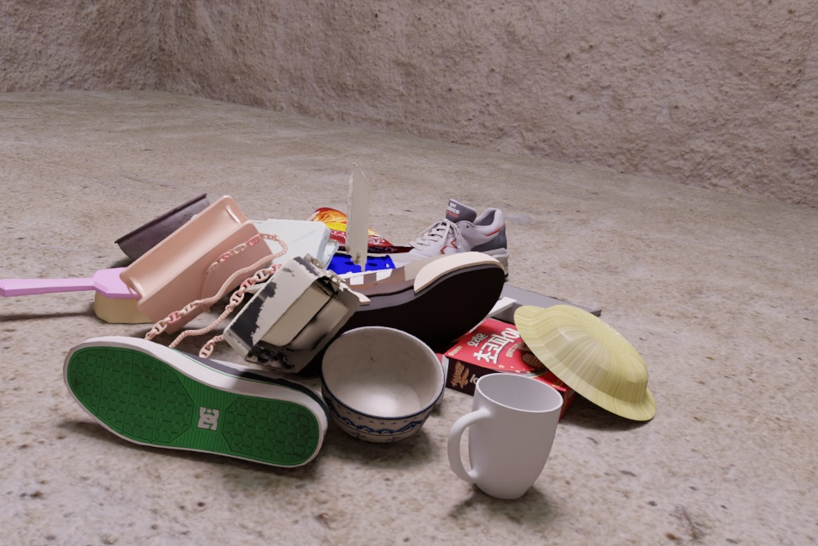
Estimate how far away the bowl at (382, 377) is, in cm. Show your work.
Edges: (321, 385), (444, 385)
Real span parallel to the image plane ~ 11.6 cm
Span in the image = 444 - 321 = 123 px
Focal length ~ 790 px
Distance from the camera = focal length * real span / span in the image = 790 * 11.6 / 123 = 74.5 cm
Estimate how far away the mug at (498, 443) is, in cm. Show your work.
Edges: (537, 380), (478, 488)
Real span parallel to the image plane ~ 10.2 cm
Span in the image = sqrt((537 - 478)**2 + (488 - 380)**2) = 123 px
Distance from the camera = focal length * real span / span in the image = 790 * 10.2 / 123 = 65.5 cm
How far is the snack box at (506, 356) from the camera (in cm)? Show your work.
Edges: (447, 363), (575, 392)
Real span parallel to the image plane ~ 14.8 cm
Span in the image = sqrt((575 - 447)**2 + (392 - 363)**2) = 131 px
Distance from the camera = focal length * real span / span in the image = 790 * 14.8 / 131 = 89.3 cm
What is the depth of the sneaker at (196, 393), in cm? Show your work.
Edges: (63, 369), (322, 442)
Real span parallel to the image plane ~ 23.7 cm
Span in the image = sqrt((322 - 63)**2 + (442 - 369)**2) = 269 px
Distance from the camera = focal length * real span / span in the image = 790 * 23.7 / 269 = 69.6 cm
